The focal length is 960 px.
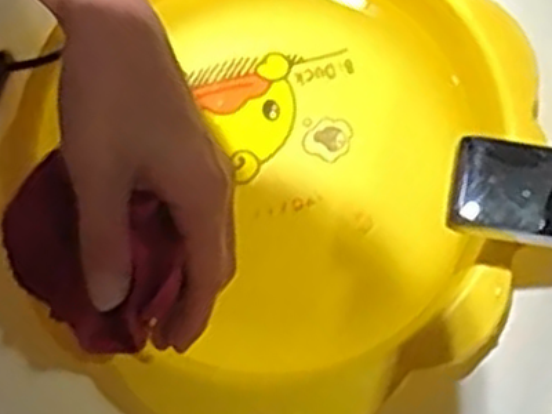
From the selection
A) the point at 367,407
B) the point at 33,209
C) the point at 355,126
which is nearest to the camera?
the point at 33,209

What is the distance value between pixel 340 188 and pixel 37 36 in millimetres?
206

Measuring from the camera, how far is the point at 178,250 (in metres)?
0.398

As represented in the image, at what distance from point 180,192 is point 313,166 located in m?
0.229

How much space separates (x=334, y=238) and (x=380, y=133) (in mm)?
73

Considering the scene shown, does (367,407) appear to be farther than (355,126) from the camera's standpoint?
No

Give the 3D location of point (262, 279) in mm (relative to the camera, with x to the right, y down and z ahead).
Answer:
(-8, 45, 591)

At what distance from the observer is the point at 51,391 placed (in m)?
0.562

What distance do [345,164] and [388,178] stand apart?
1.11 inches

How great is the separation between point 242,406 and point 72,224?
155 millimetres

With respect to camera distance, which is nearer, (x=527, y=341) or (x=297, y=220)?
(x=527, y=341)

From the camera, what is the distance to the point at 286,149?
0.605 metres

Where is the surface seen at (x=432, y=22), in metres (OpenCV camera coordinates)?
(0.092, -0.108, 0.554)

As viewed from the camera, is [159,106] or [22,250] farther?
[22,250]

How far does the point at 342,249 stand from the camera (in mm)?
583

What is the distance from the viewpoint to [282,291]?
1.932ft

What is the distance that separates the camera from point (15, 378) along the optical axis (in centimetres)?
55.7

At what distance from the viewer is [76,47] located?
0.377 metres

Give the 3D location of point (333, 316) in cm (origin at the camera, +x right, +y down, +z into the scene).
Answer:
(3.5, 6.6, 58.0)

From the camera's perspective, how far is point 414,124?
23.36 inches

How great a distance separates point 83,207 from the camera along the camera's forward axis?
38.6 cm

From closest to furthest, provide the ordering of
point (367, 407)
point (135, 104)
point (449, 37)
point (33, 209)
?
1. point (135, 104)
2. point (33, 209)
3. point (367, 407)
4. point (449, 37)

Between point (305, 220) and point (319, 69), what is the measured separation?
98 millimetres
